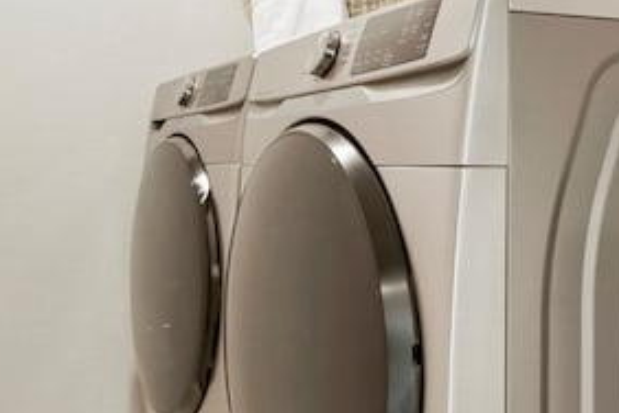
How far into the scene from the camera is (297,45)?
4.16 feet

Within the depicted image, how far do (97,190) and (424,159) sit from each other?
4.83ft

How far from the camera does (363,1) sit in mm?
1740

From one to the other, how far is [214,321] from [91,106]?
0.90m

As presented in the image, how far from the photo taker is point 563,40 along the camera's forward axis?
95 cm

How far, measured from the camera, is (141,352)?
6.54 ft

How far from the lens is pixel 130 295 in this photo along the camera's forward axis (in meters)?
2.18

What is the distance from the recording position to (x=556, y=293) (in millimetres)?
963

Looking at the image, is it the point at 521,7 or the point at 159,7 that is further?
the point at 159,7

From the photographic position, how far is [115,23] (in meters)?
2.27

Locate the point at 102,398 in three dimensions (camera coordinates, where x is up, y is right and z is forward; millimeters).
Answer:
(-494, -537, 2300)

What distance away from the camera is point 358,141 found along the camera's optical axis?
107cm

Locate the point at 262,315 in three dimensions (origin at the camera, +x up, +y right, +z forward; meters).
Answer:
(-0.15, -0.07, 1.27)

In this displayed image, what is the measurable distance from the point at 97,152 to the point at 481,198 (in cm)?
153

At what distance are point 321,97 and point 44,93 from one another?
48.6 inches

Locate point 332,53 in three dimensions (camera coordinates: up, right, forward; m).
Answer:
(0.20, 0.03, 1.16)

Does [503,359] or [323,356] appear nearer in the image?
[503,359]

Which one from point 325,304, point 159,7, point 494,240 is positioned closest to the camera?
point 494,240

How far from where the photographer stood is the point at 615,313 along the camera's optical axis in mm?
1000

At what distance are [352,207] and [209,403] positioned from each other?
2.29 ft

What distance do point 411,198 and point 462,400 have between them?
209mm

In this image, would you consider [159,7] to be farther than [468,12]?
Yes

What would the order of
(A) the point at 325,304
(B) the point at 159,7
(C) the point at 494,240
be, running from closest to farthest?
(C) the point at 494,240, (A) the point at 325,304, (B) the point at 159,7
